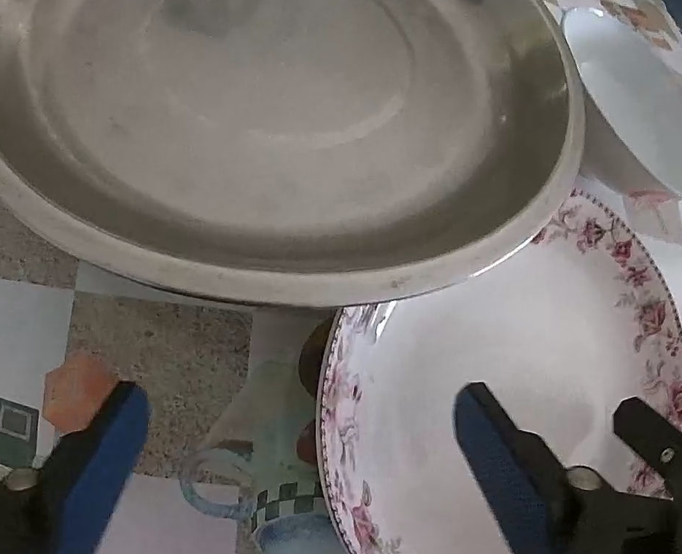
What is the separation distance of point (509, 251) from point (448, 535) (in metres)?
0.106

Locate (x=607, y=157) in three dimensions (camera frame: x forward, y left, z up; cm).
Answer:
(16.8, -11.9, 5.2)

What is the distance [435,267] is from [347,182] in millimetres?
51

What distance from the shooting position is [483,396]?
0.330ft

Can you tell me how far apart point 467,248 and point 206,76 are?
109 millimetres

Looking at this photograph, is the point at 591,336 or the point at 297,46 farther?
the point at 591,336

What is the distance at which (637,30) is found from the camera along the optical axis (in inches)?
11.80

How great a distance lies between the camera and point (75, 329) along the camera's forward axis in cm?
13.8

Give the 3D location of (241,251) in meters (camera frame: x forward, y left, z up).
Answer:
(0.119, 0.027, 0.007)

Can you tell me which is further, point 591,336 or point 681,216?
point 681,216

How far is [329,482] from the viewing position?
118mm

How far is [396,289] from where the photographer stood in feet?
0.343

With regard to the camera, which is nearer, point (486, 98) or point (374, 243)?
point (374, 243)

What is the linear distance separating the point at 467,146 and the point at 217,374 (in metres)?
0.125

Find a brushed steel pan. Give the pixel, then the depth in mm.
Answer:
(263, 95), 150 mm

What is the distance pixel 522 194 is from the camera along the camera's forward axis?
0.428 feet

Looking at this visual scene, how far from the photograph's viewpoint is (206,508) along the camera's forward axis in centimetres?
13.2

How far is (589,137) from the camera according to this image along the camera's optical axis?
170 mm
